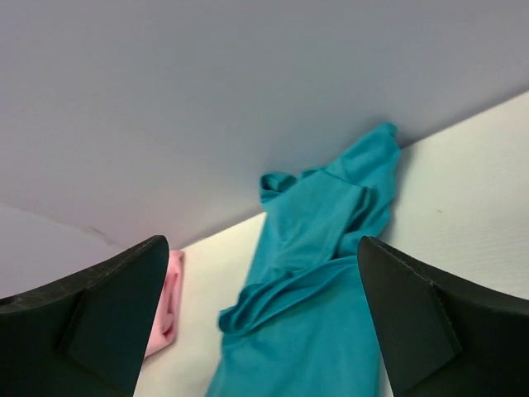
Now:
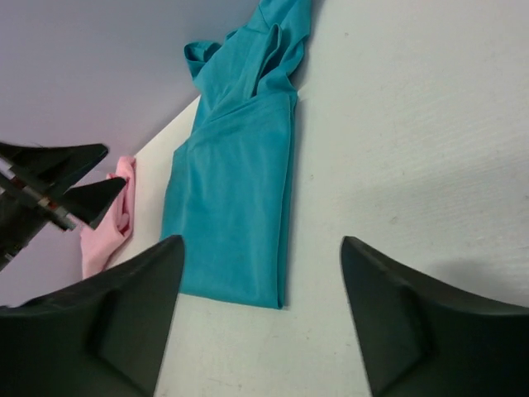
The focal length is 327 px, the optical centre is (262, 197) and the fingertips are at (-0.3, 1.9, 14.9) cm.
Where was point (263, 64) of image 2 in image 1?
[349, 221]
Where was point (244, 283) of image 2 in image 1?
out of view
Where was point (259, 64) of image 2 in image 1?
[346, 221]
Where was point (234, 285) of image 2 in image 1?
out of view
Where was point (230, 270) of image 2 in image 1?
out of view
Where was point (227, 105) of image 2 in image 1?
[304, 248]
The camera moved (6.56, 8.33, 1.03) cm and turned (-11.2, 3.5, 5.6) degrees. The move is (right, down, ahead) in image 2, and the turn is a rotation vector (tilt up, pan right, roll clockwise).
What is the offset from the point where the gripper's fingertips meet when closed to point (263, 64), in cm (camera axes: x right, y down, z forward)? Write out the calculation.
In image 1: (349, 221)
Lens distortion: small
Without the rotation = (349, 221) rotated by (11.2, -3.5, -5.6) degrees = (327, 149)
Shift in y = 149 - 64 = 85 px
Pixels from centre = 149 - 197 = -48 px
Depth = (focal length * move down - pixels from centre * move ahead) / shift = (327 * 8.33 - (-48) * 1.03) / 85 = (2723.91 - (-49.44)) / 85 = 2773.35 / 85 = 32.6 cm
Right of the camera = (x - centre x) * depth / focal length = (263 - 262) * 32.6 / 327 = 0.1 cm
Down from the camera = (y - centre y) * depth / focal length = (64 - 197) * 32.6 / 327 = -13.3 cm
From the fingertips = (right, down, depth) - fingertips = (0.1, -13.3, 32.6) - (-0.3, 1.9, 14.9) = (0.4, -15.2, 17.7) cm
Between the fingers? no
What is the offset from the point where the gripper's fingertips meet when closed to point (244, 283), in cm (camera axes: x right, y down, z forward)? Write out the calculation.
In image 1: out of view, so can't triangulate
Estimated depth ≈ 27.2 cm
Right of the camera = (x - centre x) * depth / focal length = (244 - 262) * 27.2 / 327 = -1.5 cm
Down from the camera = (y - centre y) * depth / focal length = (283 - 197) * 27.2 / 327 = 7.2 cm
From the fingertips = (right, down, depth) - fingertips = (-1.5, 7.2, 27.2) - (-0.3, 1.9, 14.9) = (-1.2, 5.3, 12.3) cm
Between the fingers? no
